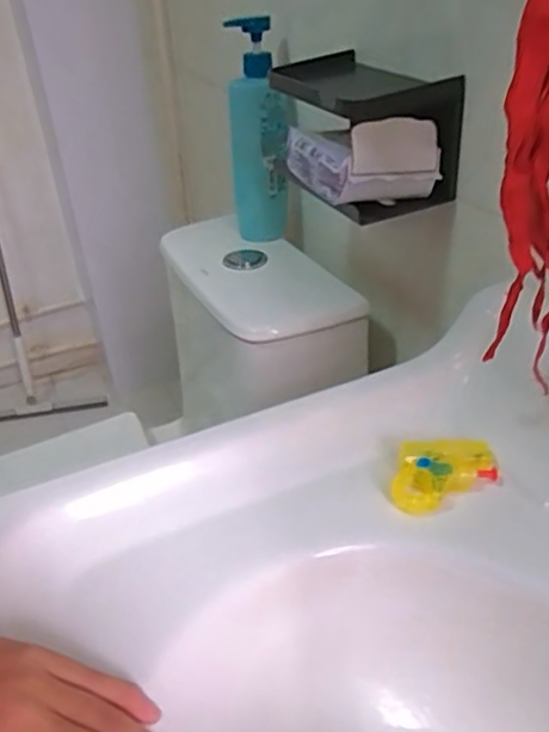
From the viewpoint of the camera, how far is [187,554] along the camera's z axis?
46.0 centimetres

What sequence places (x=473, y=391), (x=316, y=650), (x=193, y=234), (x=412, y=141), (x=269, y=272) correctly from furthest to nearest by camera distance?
(x=193, y=234)
(x=269, y=272)
(x=412, y=141)
(x=473, y=391)
(x=316, y=650)

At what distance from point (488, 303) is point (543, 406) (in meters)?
0.10

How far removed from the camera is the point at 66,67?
5.260 feet

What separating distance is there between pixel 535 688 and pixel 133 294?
1617 millimetres

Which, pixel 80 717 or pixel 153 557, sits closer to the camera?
pixel 80 717

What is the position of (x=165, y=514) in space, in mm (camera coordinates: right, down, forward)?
(-80, 105, 478)

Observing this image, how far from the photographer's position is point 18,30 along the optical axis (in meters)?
1.58

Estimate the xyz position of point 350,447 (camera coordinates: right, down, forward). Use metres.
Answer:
(0.057, 0.062, 0.526)

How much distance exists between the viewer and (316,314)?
2.487ft

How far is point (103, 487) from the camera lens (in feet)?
1.58

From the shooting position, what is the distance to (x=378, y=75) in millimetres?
688

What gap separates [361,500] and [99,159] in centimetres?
148.1

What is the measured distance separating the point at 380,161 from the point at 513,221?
219 mm

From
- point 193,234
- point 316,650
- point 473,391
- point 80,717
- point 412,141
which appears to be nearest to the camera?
point 80,717

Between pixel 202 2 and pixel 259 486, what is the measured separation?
0.90 meters

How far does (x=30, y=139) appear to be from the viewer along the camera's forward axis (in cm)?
173.1

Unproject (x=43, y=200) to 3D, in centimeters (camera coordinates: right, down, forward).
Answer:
(-64.3, -46.0, 180.9)

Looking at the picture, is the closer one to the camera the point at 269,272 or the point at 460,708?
the point at 460,708

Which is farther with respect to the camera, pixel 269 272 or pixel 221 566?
pixel 269 272

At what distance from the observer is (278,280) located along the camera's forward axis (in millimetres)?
845

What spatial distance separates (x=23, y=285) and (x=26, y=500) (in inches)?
62.85

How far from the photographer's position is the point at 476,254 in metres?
0.63
